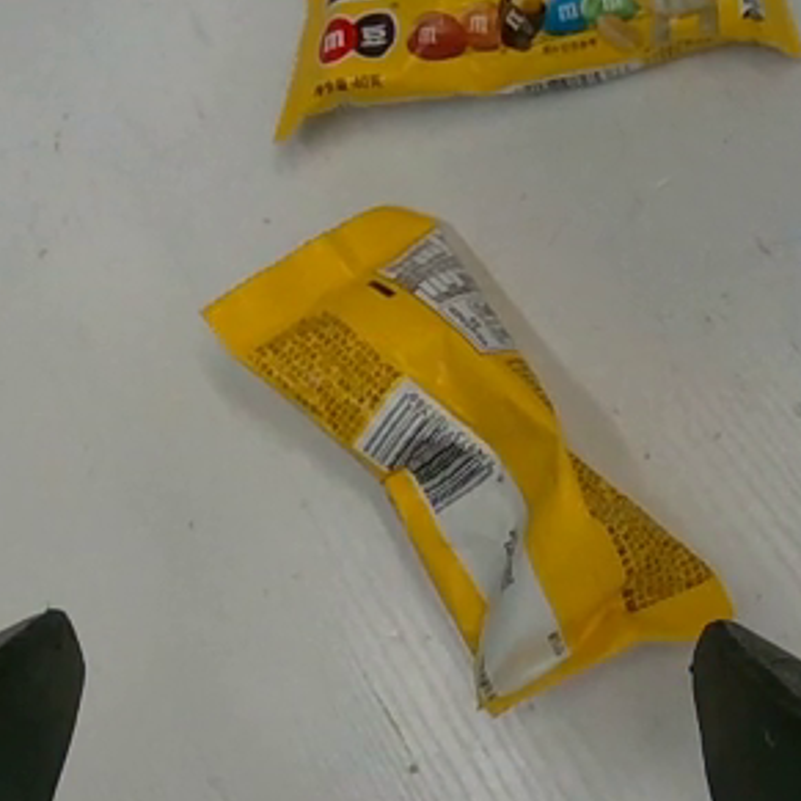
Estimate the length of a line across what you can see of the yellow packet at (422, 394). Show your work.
Actual span: about 12.6 cm
Opposite edges: (312, 240), (608, 654)
Span in pixels = sqrt((608 - 312)^2 + (654 - 240)^2) = 509 px
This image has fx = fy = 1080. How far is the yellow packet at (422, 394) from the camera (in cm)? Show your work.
Distance from the camera = focal length * actual span / span in pixels = 1080 * 12.6 / 509 = 26.7 cm
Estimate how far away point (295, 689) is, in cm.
28.7
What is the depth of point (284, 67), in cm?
29.9
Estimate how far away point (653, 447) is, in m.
0.27
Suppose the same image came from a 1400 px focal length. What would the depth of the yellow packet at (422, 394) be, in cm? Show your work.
Distance from the camera = focal length * actual span / span in pixels = 1400 * 12.6 / 509 = 34.7 cm
